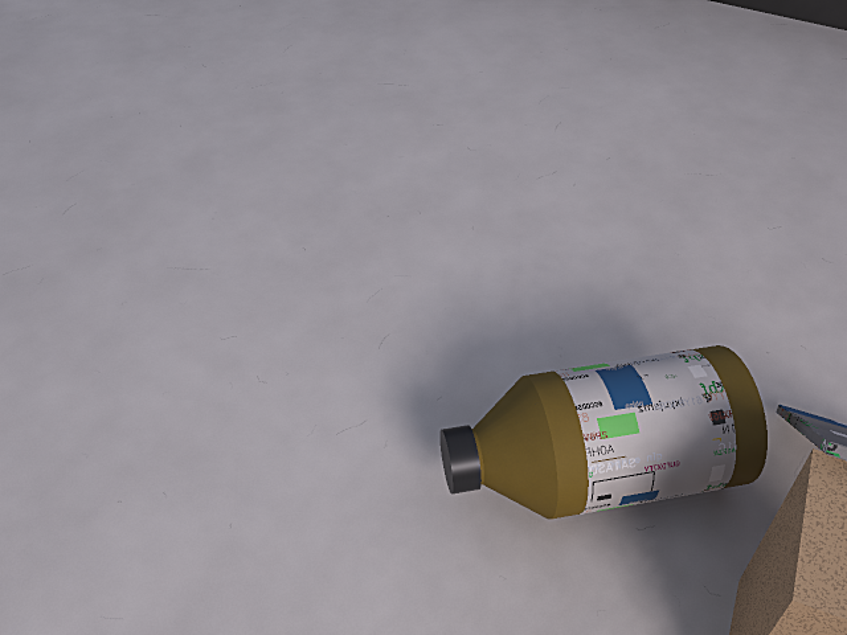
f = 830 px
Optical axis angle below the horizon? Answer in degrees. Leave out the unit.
46
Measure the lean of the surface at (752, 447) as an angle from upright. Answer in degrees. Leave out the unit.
28
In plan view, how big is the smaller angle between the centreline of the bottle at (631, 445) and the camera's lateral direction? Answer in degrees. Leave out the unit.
11
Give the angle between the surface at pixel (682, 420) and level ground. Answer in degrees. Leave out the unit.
32
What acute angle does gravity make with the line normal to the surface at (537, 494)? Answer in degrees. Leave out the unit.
83
